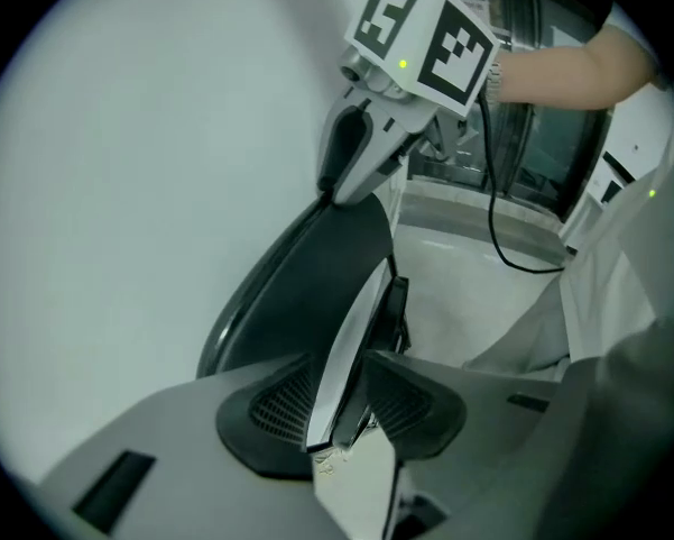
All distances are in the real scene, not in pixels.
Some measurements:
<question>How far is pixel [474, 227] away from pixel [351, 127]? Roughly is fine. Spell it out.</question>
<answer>One hundred sixty-five centimetres.</answer>
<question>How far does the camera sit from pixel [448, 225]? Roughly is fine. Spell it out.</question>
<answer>One hundred thirty-five centimetres.</answer>
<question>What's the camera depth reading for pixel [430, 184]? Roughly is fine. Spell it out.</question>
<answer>One hundred forty centimetres.</answer>
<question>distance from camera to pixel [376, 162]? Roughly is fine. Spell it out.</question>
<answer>Thirteen centimetres.</answer>
